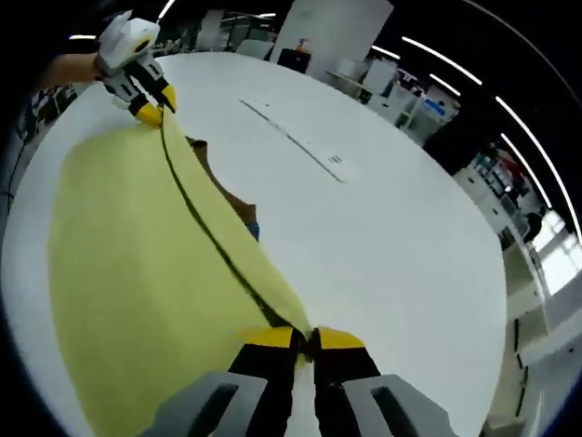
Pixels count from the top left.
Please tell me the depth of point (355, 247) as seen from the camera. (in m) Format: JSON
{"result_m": 0.183}

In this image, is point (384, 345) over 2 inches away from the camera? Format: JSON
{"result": true}

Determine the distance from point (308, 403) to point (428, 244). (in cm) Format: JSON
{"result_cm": 24.8}

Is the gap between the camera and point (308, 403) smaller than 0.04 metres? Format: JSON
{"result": false}

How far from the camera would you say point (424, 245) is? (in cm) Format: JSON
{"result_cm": 22.2}

